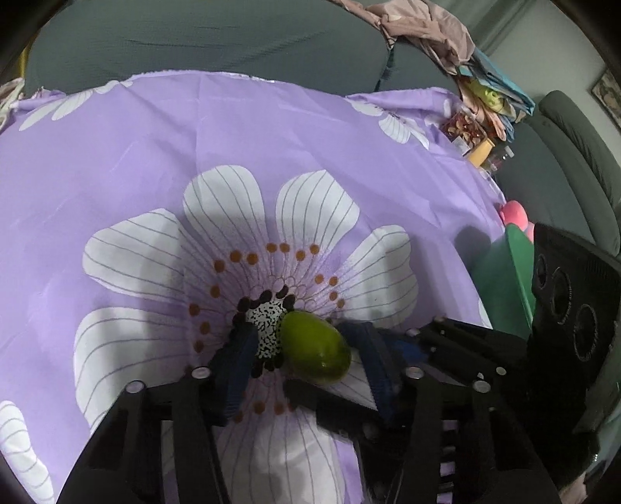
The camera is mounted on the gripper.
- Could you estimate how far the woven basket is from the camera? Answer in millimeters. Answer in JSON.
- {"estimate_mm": null}
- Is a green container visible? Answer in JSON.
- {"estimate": true}
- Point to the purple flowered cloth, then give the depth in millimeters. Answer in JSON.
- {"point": [155, 155], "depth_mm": 140}
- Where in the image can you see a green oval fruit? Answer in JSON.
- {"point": [315, 350]}
